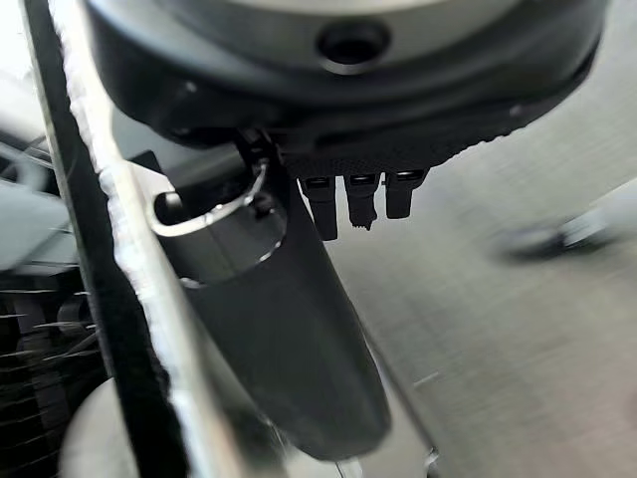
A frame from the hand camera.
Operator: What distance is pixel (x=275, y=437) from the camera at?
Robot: ~0.125 m
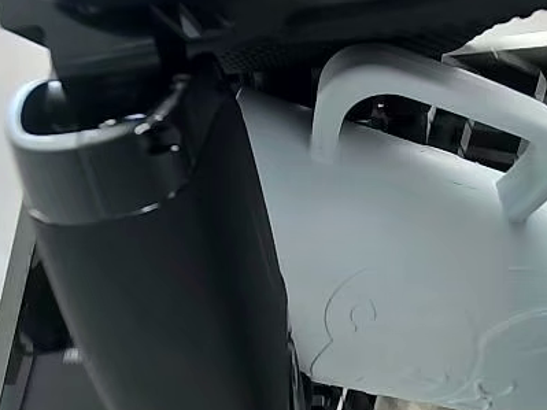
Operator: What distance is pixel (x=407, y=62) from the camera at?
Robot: ~0.075 m
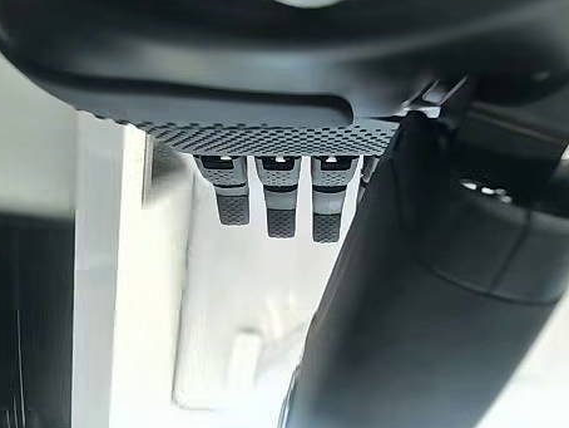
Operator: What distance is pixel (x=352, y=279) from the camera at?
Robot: ~0.070 m
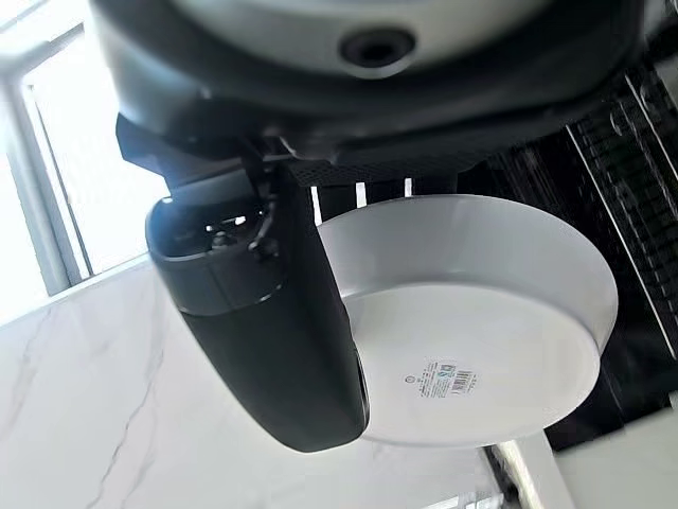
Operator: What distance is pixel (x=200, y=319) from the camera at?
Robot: ~0.056 m
